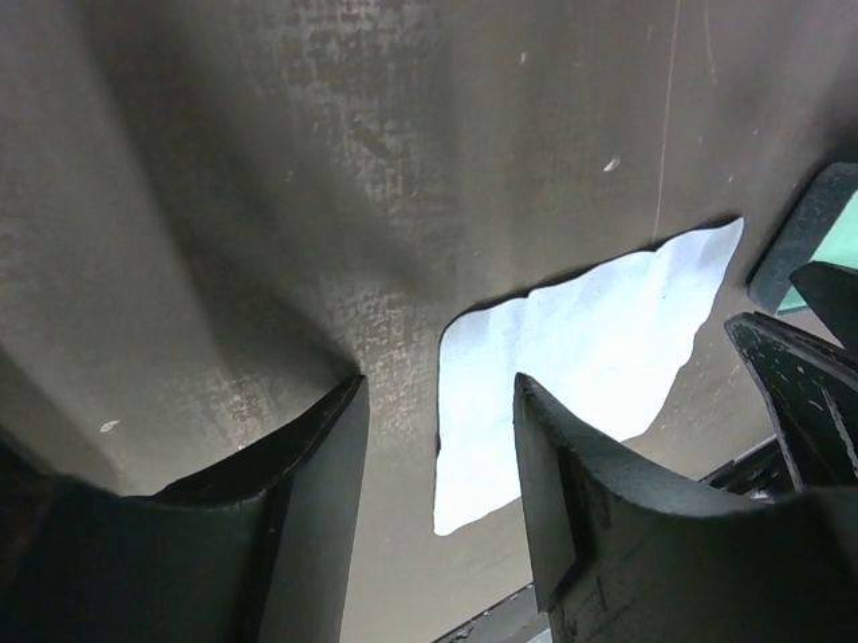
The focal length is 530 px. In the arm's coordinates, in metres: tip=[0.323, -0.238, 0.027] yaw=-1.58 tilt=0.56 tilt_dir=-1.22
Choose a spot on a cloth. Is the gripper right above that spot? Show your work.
Cloth: at (590, 363)
Going straight down, the gripper lands at: (417, 362)
Error right in the picture ≈ 0.078 m
Error up in the picture ≈ -0.039 m
Picture right, in the arm's axes = (cos(yaw), sin(yaw)) = (cos(-1.58), sin(-1.58)) = (-0.009, -1.000)
Picture up, in the arm's axes = (-sin(yaw), cos(yaw)) = (1.000, -0.009)
Move = error right * picture right + error up * picture up = 0.078 * (-0.009, -1.000) + (-0.039) * (1.000, -0.009) = (-0.040, -0.078) m
Goal = tip + move = (0.323, -0.238) + (-0.040, -0.078) = (0.283, -0.316) m
Distance to move = sqrt((-0.040)^2 + (-0.078)^2) = 0.088 m
Lined up (within 0.02 m)? 0.088 >= 0.02, so no
